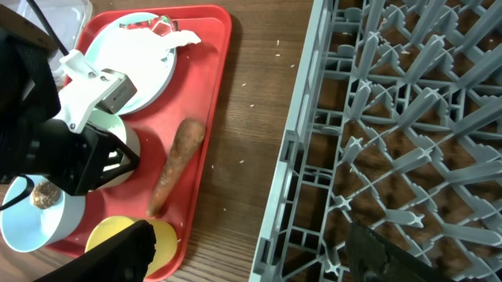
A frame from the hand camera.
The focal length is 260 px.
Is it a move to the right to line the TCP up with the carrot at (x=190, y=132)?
No
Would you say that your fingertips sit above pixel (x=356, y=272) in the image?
Yes.
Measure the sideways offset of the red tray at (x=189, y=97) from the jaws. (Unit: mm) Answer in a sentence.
Measured left/right from the fingertips, the red tray at (x=189, y=97) sits 91 mm to the left.
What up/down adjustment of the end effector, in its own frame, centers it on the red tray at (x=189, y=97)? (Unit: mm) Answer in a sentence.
The gripper's vertical error to the red tray at (x=189, y=97), expressed in its own frame, is 29 mm down.
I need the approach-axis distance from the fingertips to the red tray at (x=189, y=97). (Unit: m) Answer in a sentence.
Along the tool axis, the red tray at (x=189, y=97) sits beyond the tool tip by 0.304 m.
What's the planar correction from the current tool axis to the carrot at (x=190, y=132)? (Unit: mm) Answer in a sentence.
The alignment correction needed for the carrot at (x=190, y=132) in the gripper's own frame is 76 mm to the left and 57 mm down.
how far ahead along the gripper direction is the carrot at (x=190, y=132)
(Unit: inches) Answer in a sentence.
The axial distance from the jaws to the carrot at (x=190, y=132) is 9.2 in.
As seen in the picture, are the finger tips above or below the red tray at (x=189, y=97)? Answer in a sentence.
In the picture, the finger tips are below the red tray at (x=189, y=97).
